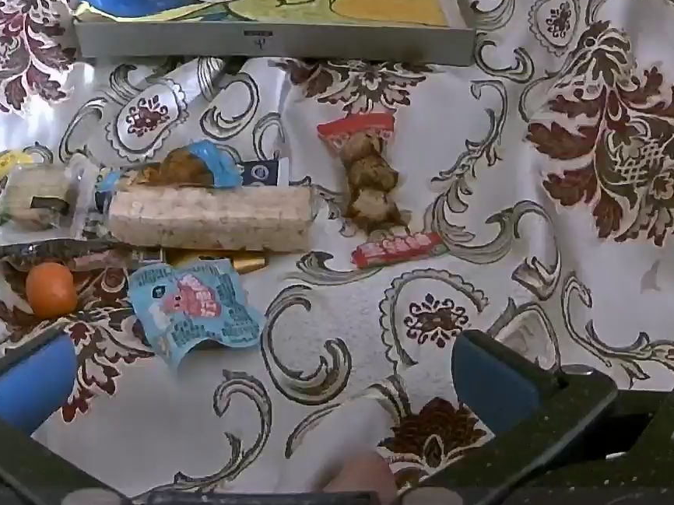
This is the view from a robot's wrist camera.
### Which horizontal direction does the blue packet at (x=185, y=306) take toward the orange snack in this image, right or left?
[a] right [b] left
b

### In the wrist camera's frame, what's the left/right, up/down and forward/back translation from the long rice cake bar at (x=146, y=215) to the orange snack at (x=51, y=296)?
[a] left 5 centimeters, down 5 centimeters, back 3 centimeters [b] right 5 centimeters, down 5 centimeters, back 3 centimeters [c] left 5 centimeters, up 5 centimeters, back 3 centimeters [d] right 5 centimeters, up 5 centimeters, back 3 centimeters
a

### Would the gripper, opening to 8 centimeters, be too small for the long rice cake bar?
[a] No [b] Yes
a

### The blue packet doesn't move. Which direction in the frame, up or down, does the long rice cake bar have to travel to reach it?
[a] down [b] up
a

